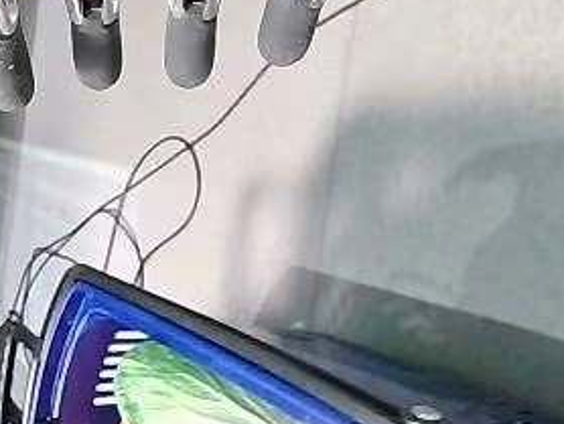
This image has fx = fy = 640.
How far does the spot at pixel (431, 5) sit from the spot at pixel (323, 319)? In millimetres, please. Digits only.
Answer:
382
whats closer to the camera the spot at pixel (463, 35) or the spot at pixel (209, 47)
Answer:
spot at pixel (209, 47)
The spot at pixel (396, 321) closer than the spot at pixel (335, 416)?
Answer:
No
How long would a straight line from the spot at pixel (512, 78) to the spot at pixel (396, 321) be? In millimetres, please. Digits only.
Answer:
278
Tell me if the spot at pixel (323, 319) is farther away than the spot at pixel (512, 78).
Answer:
Yes
